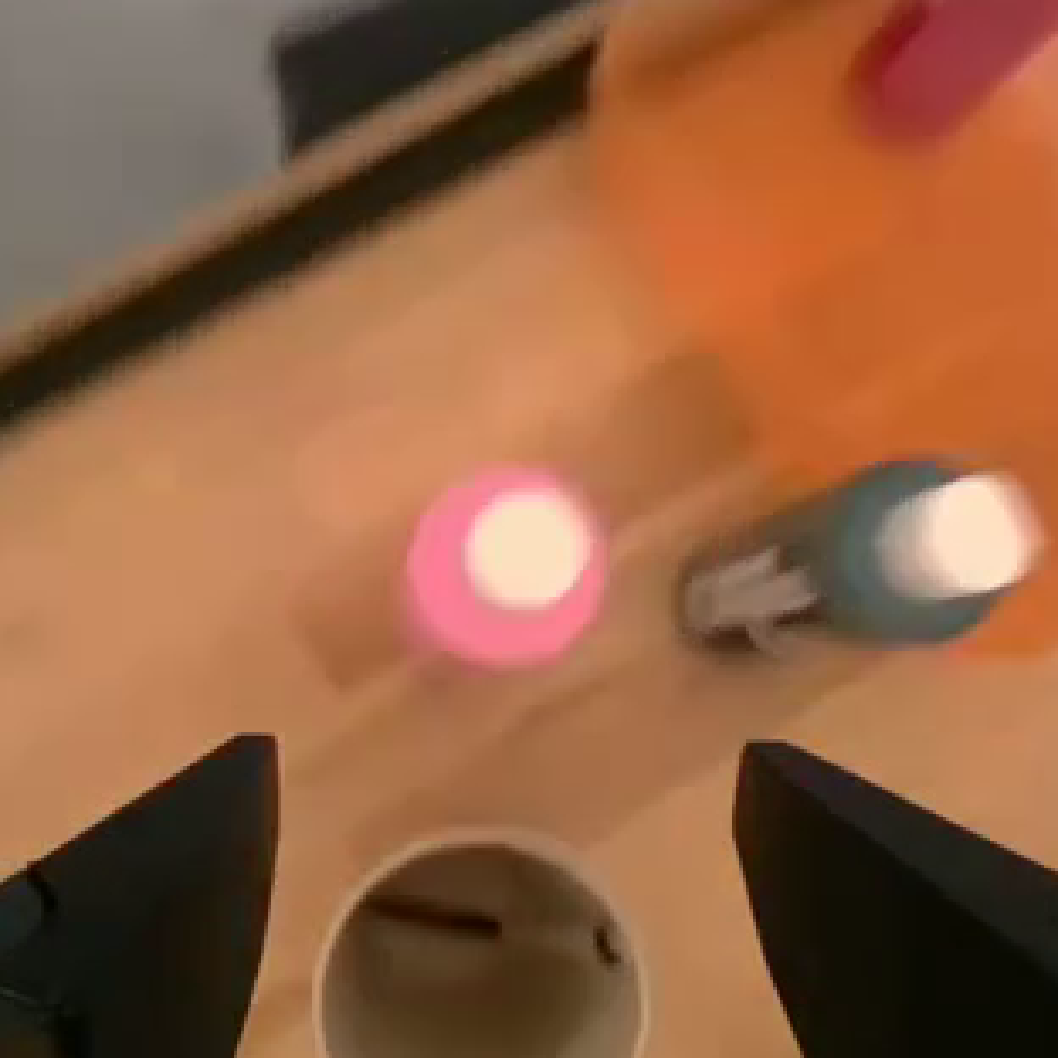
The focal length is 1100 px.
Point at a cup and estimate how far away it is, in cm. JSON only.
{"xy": [479, 995], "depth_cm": 33.1}
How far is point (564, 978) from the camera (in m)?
0.307
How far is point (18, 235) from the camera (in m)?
1.262
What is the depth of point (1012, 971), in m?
0.065
